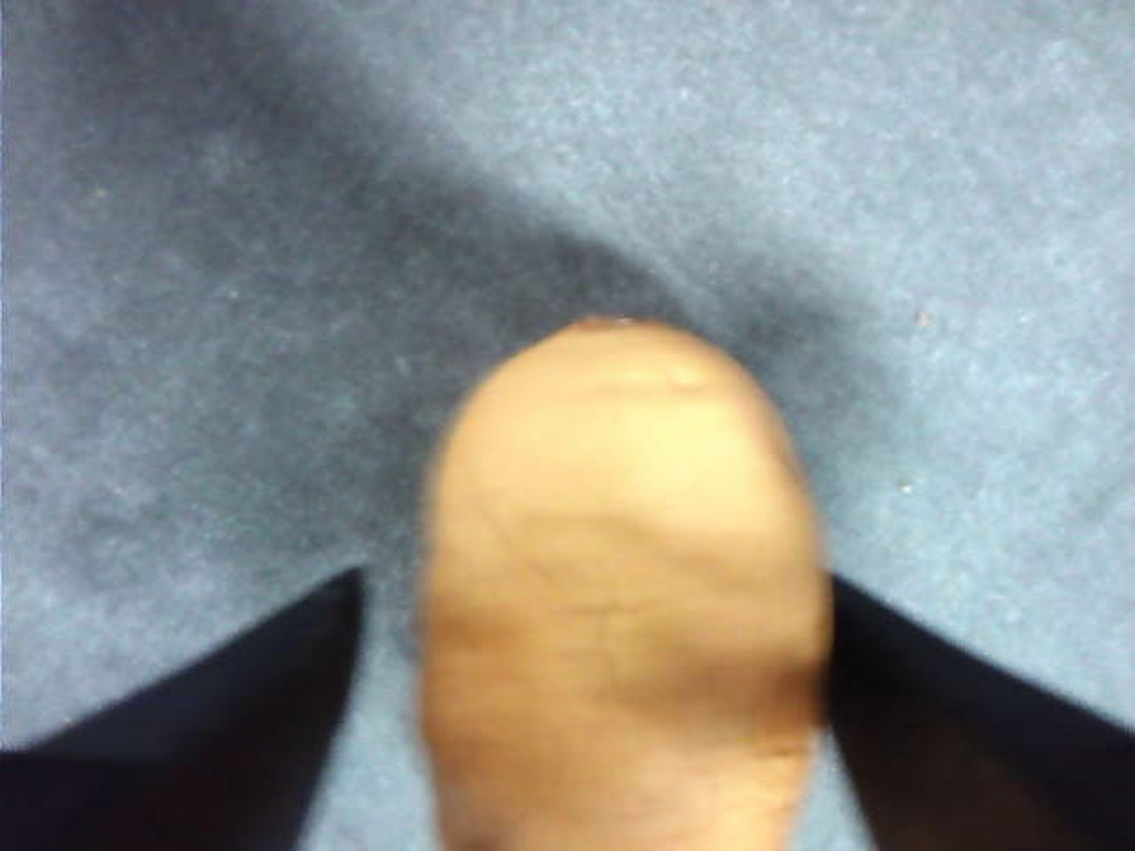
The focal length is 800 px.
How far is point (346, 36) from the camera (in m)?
0.142
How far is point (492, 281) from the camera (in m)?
0.148
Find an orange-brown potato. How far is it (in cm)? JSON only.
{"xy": [621, 568], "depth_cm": 9.7}
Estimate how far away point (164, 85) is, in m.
0.143
